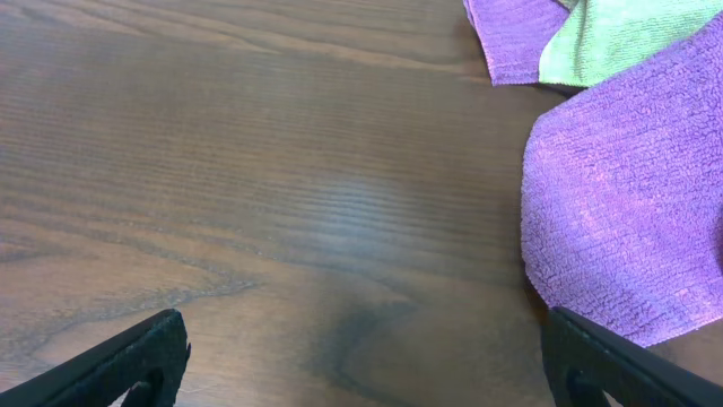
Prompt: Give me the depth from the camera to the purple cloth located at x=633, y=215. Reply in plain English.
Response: That's 21.3 centimeters.

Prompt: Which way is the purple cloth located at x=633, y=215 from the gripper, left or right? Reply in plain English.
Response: Right.

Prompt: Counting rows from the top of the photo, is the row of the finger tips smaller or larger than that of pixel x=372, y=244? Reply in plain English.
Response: The row number is larger for the finger tips.

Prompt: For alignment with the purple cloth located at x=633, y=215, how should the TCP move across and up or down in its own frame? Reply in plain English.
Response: The gripper should go 16.0 centimeters right and 2.4 centimeters down.

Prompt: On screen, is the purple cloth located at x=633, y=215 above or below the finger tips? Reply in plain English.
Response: In the image, the purple cloth located at x=633, y=215 is above the finger tips.

